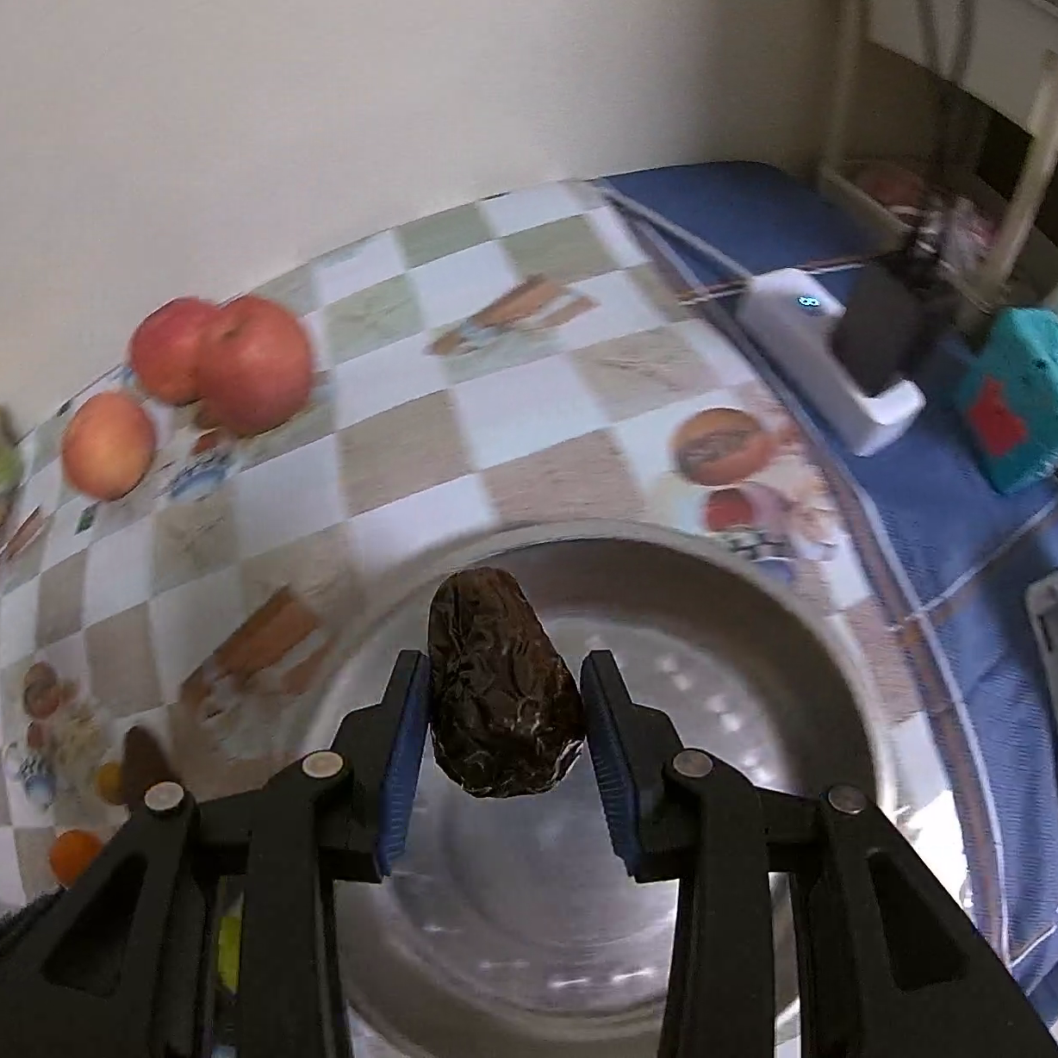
Test: the dark wrinkled fruit at (504, 698) width greater than 1 centimeter? Yes or no?
Yes.
